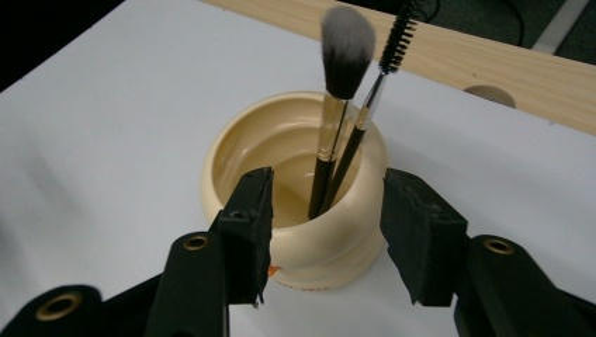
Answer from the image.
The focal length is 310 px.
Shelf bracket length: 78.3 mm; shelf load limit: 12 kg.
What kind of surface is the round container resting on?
It is resting on a plain, smooth white surface.
Checking: how far is the point at (467, 306) from my camera right now (inches)? Answer in JSON.
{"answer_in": 2.6}
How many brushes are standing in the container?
There are two brushes in it.
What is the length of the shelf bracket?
78.3 mm
Depth to the fluffy makeup brush seen at (345, 63), please. (in inches) Answer in JSON.
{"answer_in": 4.7}
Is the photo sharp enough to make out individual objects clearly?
Yes, the main objects are reasonably sharp, though the image is a little grainy.
Tell me which of the point at (450, 27) and the cream ribbed cup seen at (331, 246) sits nearer to the lens. Answer in JSON.
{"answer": "cream ribbed cup seen at (331, 246)"}
